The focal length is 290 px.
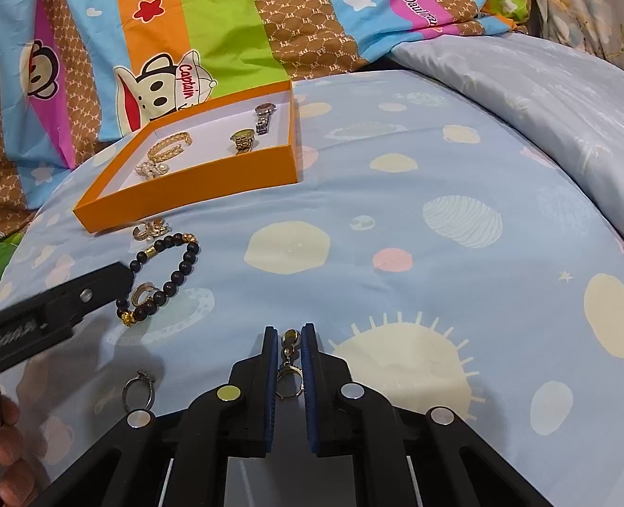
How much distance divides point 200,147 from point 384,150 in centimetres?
19.9

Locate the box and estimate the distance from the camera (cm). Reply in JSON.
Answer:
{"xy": [193, 180], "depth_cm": 19.2}

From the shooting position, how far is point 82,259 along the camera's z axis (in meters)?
0.204

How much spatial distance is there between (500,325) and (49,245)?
41.9cm

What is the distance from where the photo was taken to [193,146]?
0.991ft

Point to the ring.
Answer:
(139, 388)

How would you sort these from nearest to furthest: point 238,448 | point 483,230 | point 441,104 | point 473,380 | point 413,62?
point 238,448
point 473,380
point 483,230
point 441,104
point 413,62

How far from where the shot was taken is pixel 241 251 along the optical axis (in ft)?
0.553

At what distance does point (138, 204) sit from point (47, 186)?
0.572 metres

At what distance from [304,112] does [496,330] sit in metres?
0.287

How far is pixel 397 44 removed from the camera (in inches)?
15.69

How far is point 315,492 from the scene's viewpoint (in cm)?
8.0

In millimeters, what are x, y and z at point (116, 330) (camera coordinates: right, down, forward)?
(-118, 46, 144)

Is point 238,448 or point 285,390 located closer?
point 238,448

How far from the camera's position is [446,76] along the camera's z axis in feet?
0.974

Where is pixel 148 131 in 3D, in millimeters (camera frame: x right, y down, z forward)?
(-221, -172, 331)

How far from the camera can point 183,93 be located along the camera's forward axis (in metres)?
0.461

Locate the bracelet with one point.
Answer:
(168, 274)

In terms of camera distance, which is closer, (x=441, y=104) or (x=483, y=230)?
(x=483, y=230)

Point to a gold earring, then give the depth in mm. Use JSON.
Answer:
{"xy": [290, 363], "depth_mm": 118}

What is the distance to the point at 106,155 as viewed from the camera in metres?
0.379
